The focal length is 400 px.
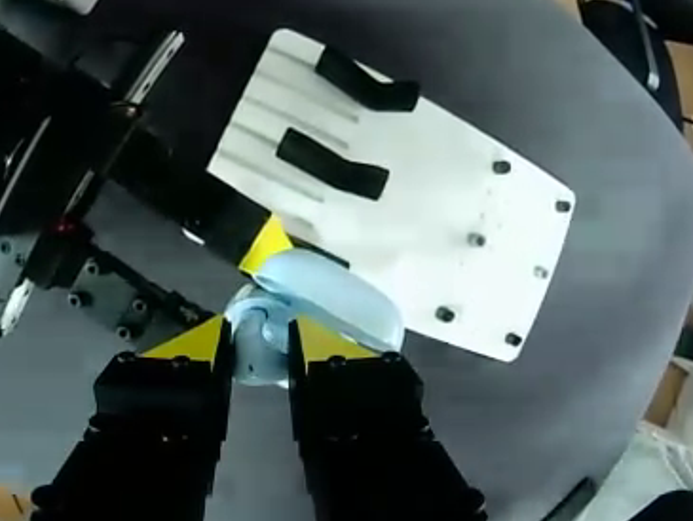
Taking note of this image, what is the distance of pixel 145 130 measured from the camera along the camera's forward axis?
0.358ft

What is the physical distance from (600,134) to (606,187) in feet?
0.176

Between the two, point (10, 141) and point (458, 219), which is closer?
point (10, 141)

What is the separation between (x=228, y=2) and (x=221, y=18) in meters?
0.014

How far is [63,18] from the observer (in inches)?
7.95

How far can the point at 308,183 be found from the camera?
0.862 feet

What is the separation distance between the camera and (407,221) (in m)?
0.286

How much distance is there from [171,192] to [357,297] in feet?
0.213

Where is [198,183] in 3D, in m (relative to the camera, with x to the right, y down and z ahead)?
(-0.045, -0.023, 0.116)

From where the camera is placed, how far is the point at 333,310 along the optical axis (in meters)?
0.117

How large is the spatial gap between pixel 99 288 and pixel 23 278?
28mm

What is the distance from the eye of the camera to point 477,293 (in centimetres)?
31.2

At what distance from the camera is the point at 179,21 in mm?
228

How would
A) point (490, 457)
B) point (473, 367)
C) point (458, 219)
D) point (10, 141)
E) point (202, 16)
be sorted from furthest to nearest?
point (490, 457) → point (473, 367) → point (458, 219) → point (202, 16) → point (10, 141)

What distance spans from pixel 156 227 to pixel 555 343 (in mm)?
367

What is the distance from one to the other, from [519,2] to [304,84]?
0.234 m

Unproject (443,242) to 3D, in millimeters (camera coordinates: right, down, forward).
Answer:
(73, -11, 296)

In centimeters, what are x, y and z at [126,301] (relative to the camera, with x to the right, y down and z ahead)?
(-7.1, 1.6, 11.8)

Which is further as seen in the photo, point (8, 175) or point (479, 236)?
point (479, 236)

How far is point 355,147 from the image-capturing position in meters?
0.267

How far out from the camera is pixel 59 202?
103mm

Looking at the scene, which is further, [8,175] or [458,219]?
[458,219]

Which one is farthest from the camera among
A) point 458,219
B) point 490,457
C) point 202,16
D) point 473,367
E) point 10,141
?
point 490,457
